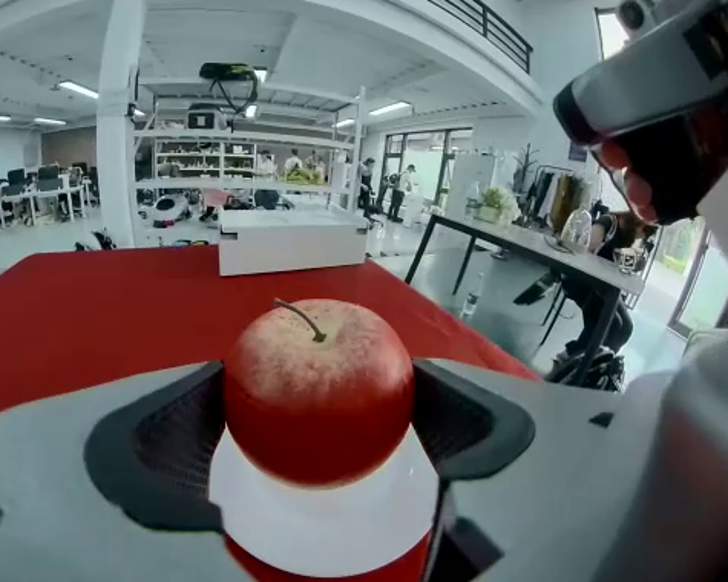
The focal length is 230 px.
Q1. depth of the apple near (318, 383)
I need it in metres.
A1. 0.06 m

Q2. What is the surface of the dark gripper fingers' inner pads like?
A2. The inner pads have a fine ribbed texture.

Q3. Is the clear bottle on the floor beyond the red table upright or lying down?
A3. Upright

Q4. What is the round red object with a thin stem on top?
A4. It is an apple.

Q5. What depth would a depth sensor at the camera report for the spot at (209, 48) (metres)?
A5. 1.57 m

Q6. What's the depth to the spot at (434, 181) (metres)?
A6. 5.26 m

